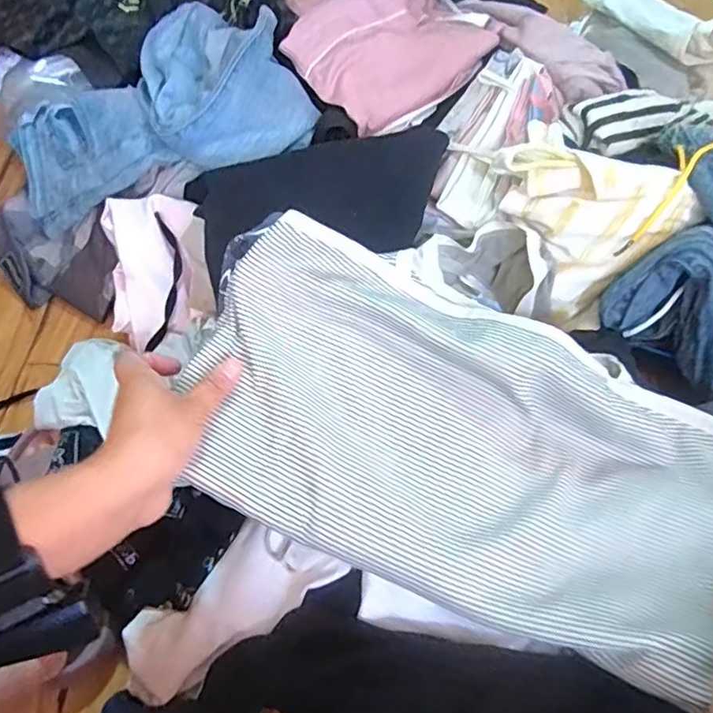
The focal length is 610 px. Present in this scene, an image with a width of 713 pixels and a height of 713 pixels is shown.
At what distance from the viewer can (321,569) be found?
0.478m

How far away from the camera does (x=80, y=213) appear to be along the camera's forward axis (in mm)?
756

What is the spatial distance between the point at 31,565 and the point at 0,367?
48.6 centimetres

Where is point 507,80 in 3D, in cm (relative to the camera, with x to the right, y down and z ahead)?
(17.1, -31.3, 69.6)

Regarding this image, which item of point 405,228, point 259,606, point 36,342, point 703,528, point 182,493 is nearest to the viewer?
point 703,528

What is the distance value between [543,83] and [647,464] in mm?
458

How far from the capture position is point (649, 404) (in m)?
0.450

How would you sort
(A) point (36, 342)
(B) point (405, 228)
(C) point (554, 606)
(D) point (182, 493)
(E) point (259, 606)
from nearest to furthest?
(C) point (554, 606) → (E) point (259, 606) → (D) point (182, 493) → (B) point (405, 228) → (A) point (36, 342)

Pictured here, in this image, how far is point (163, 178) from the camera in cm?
71.9

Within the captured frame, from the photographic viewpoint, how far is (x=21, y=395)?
2.233 feet

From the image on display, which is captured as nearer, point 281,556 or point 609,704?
point 609,704

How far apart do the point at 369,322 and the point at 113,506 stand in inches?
8.02

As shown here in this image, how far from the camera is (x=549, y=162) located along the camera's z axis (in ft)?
1.841

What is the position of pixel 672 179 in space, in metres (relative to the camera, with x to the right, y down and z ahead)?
(0.277, -0.155, 0.539)

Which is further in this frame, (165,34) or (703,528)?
(165,34)

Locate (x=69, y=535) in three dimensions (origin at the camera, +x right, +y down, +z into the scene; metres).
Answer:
(-0.153, 0.095, 0.318)

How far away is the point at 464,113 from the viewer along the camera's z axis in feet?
2.275

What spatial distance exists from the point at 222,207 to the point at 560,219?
332mm

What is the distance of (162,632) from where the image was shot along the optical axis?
1.575 feet

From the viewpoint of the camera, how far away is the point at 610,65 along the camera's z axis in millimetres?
725

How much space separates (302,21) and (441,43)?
170mm

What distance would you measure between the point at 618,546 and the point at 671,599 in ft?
0.142

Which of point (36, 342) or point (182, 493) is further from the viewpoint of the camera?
point (36, 342)
